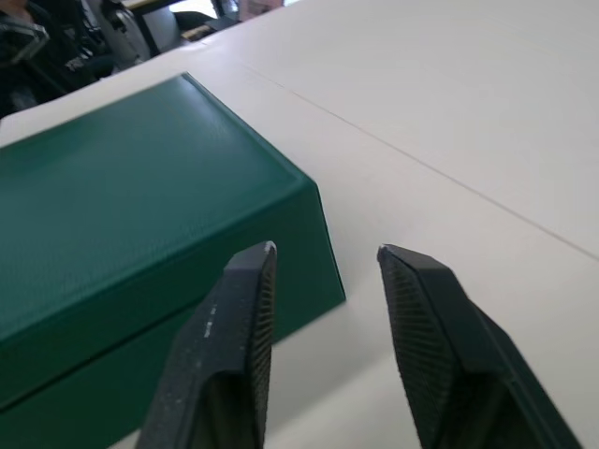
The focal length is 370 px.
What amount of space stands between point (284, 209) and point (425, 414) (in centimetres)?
9.2

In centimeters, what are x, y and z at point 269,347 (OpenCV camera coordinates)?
(-0.6, 2.4, 7.3)

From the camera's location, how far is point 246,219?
5.50 inches

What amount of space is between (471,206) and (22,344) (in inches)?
9.09

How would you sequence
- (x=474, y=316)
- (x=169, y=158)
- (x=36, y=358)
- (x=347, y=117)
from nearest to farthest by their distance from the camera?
(x=474, y=316)
(x=36, y=358)
(x=169, y=158)
(x=347, y=117)

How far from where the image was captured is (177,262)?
0.440 feet

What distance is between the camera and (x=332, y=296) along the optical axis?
187 millimetres

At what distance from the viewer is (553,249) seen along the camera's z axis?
7.31 inches

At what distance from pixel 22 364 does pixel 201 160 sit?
11.3 centimetres

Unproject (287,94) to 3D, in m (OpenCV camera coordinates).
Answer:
(-0.014, -0.152, 0.422)

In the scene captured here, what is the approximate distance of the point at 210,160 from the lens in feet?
0.61

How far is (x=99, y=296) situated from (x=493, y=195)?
0.22 m

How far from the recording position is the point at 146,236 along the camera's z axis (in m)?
0.14

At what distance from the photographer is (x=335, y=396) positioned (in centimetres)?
14.6

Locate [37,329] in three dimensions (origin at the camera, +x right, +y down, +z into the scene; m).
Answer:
(-0.090, 0.036, 0.124)

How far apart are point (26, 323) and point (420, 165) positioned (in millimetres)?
244

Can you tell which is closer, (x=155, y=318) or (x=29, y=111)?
(x=155, y=318)

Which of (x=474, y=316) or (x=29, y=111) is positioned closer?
(x=474, y=316)

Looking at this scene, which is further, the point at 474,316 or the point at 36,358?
the point at 36,358

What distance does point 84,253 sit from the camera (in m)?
0.15

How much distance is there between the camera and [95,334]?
134 mm

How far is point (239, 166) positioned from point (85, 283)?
0.08 meters

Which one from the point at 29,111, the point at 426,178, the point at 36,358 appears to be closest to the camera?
the point at 36,358
